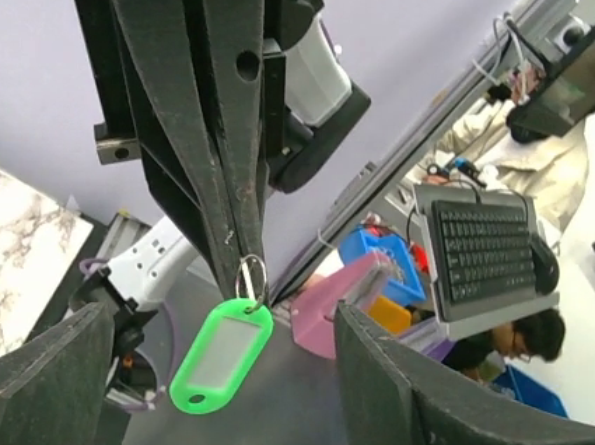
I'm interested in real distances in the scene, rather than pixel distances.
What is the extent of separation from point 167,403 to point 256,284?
22.67 inches

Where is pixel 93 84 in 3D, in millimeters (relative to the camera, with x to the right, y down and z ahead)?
(-297, -200, 779)

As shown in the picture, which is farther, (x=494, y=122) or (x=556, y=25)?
(x=494, y=122)

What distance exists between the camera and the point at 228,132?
17.8cm

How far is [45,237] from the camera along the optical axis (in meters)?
0.762

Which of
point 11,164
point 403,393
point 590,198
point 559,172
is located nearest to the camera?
point 403,393

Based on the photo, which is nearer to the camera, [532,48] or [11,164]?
[532,48]

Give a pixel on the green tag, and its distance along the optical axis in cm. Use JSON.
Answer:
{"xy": [221, 354], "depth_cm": 16.9}

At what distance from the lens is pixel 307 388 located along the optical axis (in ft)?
2.924

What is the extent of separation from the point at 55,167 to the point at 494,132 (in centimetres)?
125.1

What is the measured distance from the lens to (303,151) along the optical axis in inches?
21.70

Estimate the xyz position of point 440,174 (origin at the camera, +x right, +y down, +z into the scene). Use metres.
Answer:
(0.368, -0.124, 1.475)

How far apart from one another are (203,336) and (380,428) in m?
0.077

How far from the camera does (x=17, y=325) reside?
2.073ft

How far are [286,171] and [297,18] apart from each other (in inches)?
10.14

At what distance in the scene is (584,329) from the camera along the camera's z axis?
2.526 meters

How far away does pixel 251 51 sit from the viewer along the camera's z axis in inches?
6.98

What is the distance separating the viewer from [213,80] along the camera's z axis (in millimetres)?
176

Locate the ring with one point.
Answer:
[252,279]
